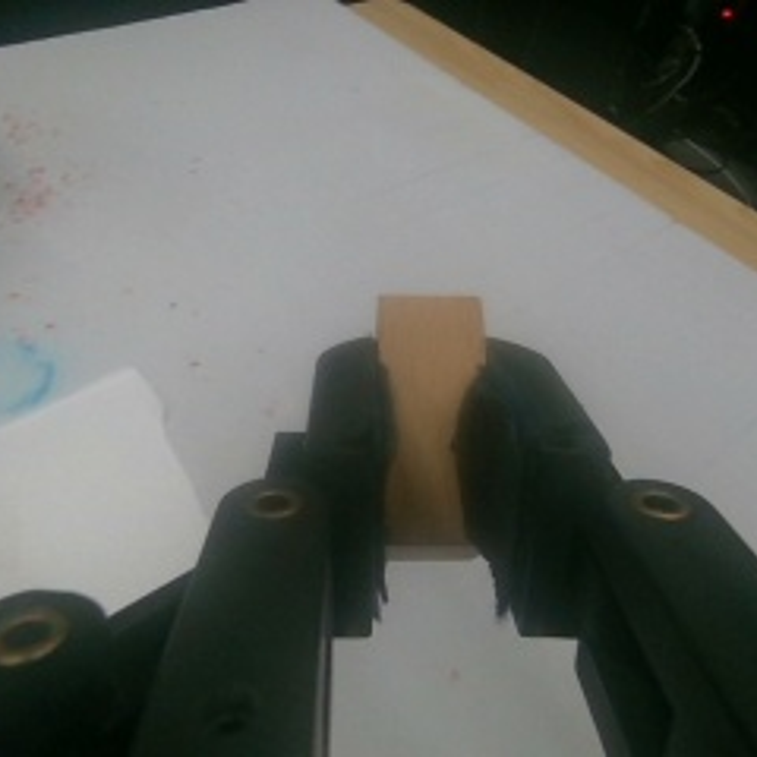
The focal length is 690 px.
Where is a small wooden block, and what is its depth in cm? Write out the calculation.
Location: (430, 414)
Opposite edges: (432, 298), (432, 559)
Size in pixels = 559 - 298 = 261 px
True size: about 3.8 cm
Distance = focal length * true size / size in pixels = 690 * 3.8 / 261 = 10.0 cm
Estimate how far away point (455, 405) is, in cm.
9.6
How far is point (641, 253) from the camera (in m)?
0.408
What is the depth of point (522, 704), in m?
0.232
